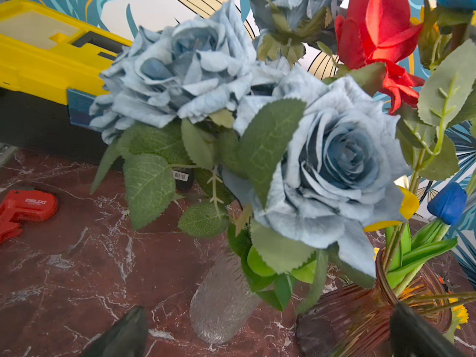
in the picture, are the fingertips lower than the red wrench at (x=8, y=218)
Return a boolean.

True.

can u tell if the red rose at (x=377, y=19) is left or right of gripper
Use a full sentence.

Horizontally, the red rose at (x=377, y=19) is offset from the gripper to the right.

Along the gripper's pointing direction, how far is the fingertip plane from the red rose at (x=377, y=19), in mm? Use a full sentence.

The remaining forward travel before the fingers are even with the red rose at (x=377, y=19) is 111 mm.

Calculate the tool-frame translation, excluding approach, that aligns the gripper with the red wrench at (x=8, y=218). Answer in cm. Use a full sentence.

To center the red wrench at (x=8, y=218) on the tool axis, the gripper moves 35.4 cm to the left and 11.3 cm down.

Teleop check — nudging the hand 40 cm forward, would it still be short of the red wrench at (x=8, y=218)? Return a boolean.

False

